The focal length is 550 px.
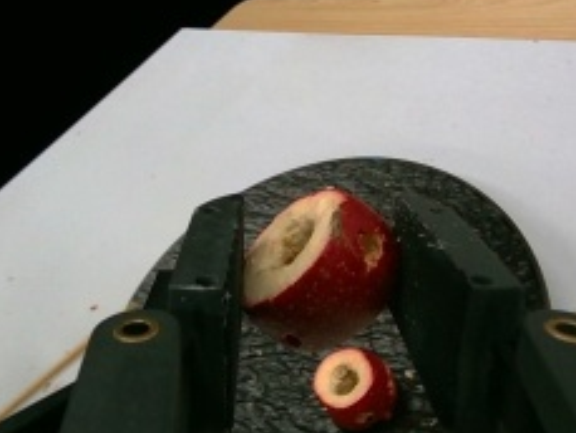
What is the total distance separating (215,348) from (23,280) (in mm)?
383

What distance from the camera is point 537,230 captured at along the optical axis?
0.832 feet

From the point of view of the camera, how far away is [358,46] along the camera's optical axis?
0.424 meters

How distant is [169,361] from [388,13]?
444 millimetres

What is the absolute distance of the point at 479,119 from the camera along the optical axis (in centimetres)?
31.5

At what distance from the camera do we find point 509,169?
28.2 cm

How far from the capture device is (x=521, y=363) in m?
0.067

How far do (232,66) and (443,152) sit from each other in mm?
249

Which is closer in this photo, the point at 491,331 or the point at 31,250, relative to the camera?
the point at 491,331

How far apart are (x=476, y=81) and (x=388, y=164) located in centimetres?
9.8

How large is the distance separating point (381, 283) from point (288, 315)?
1.7cm

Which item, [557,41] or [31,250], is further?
[31,250]

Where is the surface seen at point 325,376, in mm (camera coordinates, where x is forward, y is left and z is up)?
(219, -15, -63)

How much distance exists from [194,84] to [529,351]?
18.64 inches

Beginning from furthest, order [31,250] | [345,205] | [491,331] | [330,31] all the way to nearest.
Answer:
[330,31], [31,250], [345,205], [491,331]

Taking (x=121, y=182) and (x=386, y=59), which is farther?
(x=121, y=182)

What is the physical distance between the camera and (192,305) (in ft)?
0.239

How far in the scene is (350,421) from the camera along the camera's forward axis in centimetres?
20.7

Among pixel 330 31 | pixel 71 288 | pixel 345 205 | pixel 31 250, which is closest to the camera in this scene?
pixel 345 205

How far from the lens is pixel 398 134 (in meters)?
0.336

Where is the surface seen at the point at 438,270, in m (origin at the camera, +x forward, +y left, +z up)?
(0.081, -0.022, -0.008)

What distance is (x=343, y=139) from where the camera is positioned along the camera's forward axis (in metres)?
0.356

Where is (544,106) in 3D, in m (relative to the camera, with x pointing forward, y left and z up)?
(0.300, -0.140, 0.060)
